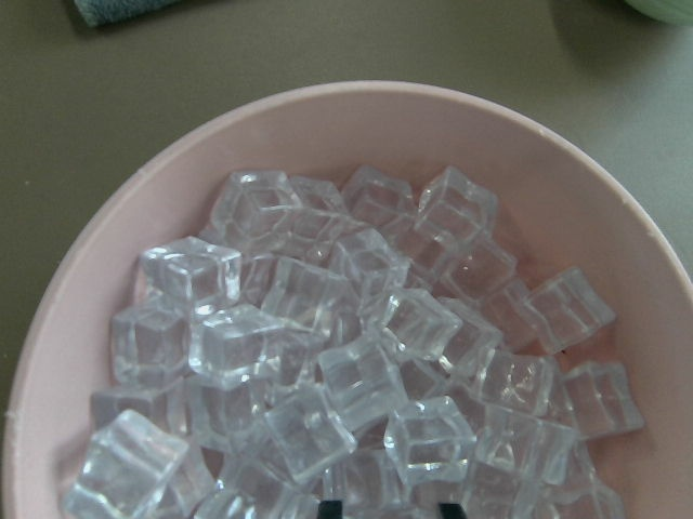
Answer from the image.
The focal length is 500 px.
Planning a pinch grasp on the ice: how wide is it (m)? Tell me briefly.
The ice measures 0.026 metres across.
